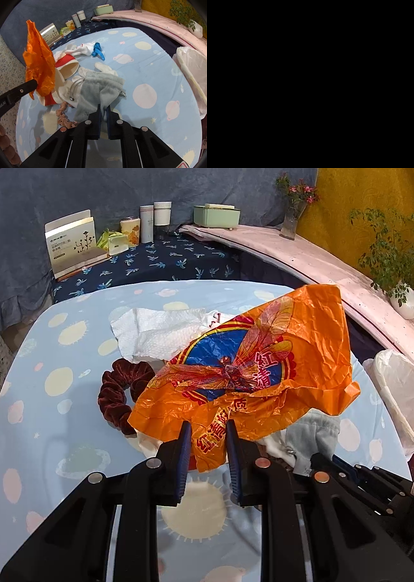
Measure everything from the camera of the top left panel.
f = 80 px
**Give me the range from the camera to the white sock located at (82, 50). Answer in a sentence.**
The range from the camera to the white sock located at (82, 50) is 20.8cm.

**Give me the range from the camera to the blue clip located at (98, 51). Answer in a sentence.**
The range from the camera to the blue clip located at (98, 51) is 20.0cm.

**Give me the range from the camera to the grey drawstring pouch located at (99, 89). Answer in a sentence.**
The range from the camera to the grey drawstring pouch located at (99, 89) is 12.6cm.

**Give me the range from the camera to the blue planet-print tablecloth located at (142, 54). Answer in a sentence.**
The range from the camera to the blue planet-print tablecloth located at (142, 54) is 18.8cm.

